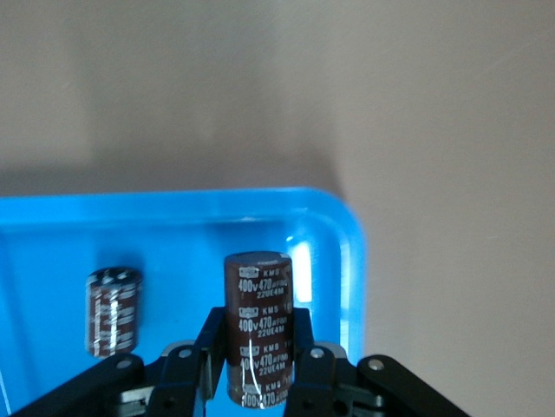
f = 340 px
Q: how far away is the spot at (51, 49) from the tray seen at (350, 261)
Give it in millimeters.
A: 201 millimeters
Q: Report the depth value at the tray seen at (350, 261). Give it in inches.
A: 7.2 inches
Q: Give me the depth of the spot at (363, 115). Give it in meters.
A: 0.196 meters
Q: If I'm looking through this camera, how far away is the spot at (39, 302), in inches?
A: 8.5 inches
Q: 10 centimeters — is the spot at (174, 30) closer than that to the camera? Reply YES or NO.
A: NO
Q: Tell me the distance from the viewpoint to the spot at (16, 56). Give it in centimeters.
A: 18.4 centimeters
